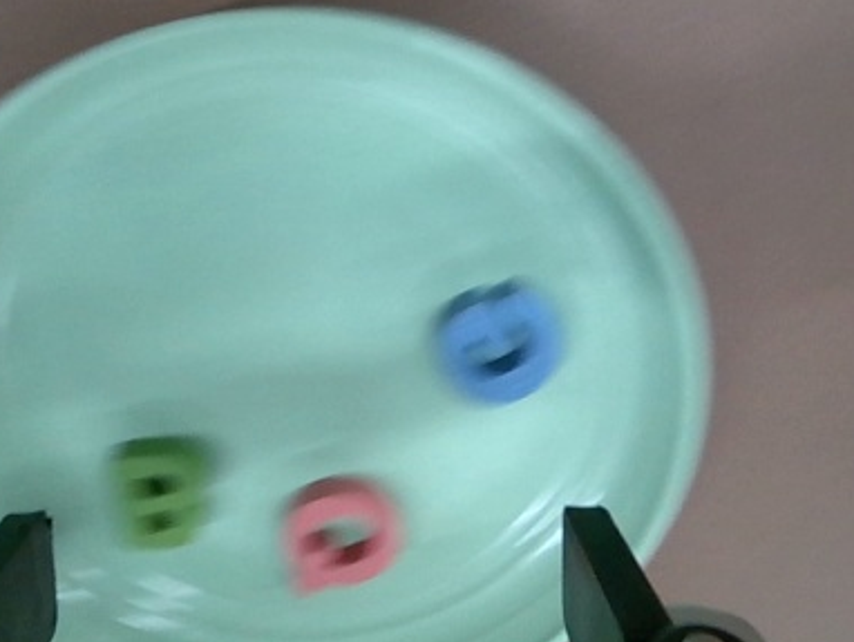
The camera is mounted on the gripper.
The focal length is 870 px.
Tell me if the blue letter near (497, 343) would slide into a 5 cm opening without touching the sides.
Yes.
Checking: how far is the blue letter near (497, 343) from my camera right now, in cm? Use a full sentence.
From the viewpoint of this photo, the blue letter near (497, 343) is 22.2 cm away.
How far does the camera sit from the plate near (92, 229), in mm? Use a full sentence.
The range from the camera to the plate near (92, 229) is 212 mm.
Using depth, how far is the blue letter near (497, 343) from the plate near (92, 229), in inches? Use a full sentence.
The direct distance between the blue letter near (497, 343) and the plate near (92, 229) works out to 4.1 in.
